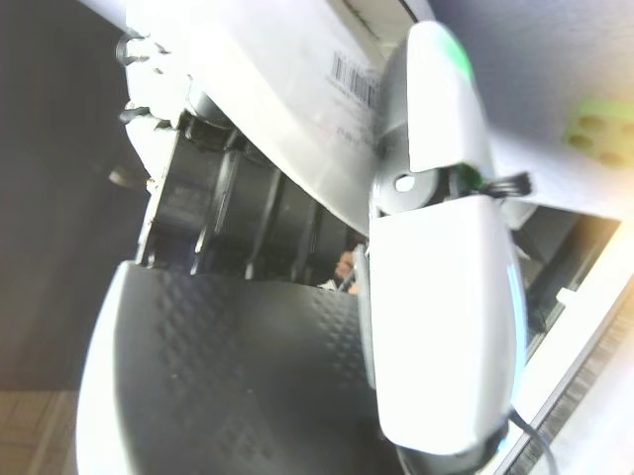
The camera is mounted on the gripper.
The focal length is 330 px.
The distance of the surface at 615,387 from the surface at 594,364 is about 3.5 cm.
From where the picture was taken, the surface at 615,387 is about 36.8 cm away.
Of the surface at 498,41 and the surface at 53,96, the lower depth value goes to the surface at 498,41.
Measured from the camera, the surface at 17,130 is 59.7 cm away.
The surface at 489,108 is at a depth of 20.1 cm.
Looking through the camera, the surface at 594,364 is about 39.9 cm away.
